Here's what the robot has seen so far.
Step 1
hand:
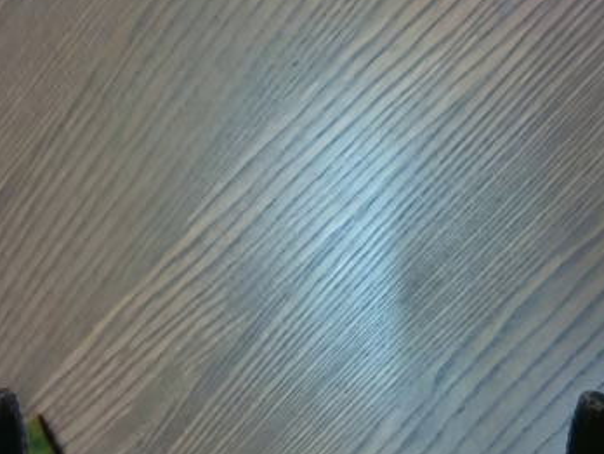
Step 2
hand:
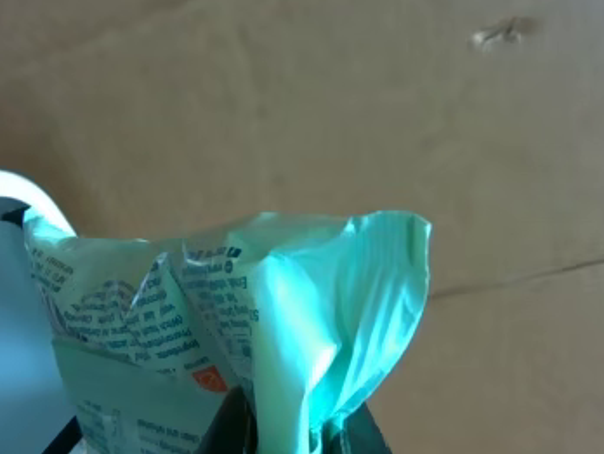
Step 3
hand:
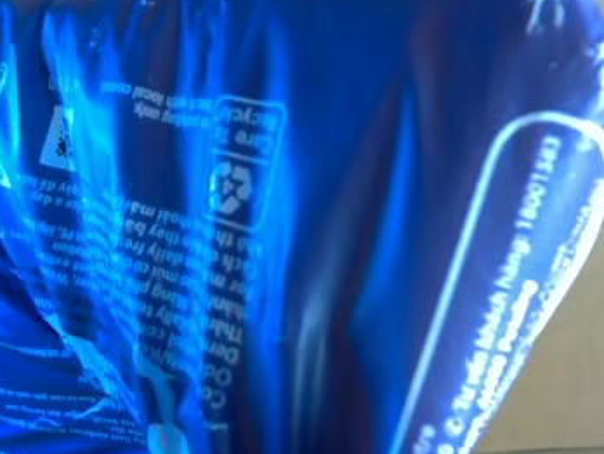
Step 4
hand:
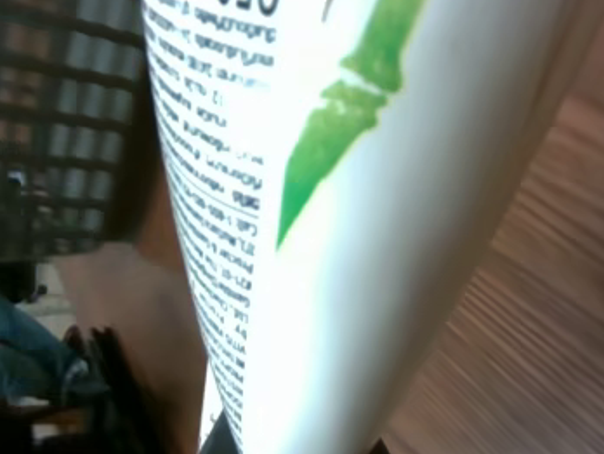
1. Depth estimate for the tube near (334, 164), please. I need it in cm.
5.8 centimetres
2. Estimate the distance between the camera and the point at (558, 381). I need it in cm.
21.7 centimetres
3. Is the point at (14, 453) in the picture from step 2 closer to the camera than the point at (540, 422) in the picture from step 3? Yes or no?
yes
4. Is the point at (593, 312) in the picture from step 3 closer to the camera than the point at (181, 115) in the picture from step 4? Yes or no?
no
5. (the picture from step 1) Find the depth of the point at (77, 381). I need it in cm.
37.2 centimetres
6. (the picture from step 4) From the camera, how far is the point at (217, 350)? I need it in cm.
7.4 centimetres
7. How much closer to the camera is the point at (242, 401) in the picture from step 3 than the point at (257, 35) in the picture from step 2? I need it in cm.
12.7 centimetres
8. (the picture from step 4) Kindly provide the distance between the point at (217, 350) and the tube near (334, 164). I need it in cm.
3.1 centimetres
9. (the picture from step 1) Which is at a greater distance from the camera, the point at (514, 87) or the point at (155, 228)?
the point at (155, 228)
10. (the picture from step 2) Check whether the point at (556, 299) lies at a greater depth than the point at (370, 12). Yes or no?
yes
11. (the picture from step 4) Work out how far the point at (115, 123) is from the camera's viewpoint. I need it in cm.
47.5 centimetres
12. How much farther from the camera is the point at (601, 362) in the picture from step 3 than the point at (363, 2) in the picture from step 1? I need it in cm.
14.2 centimetres
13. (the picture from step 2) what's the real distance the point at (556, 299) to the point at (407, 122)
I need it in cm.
10.1 centimetres
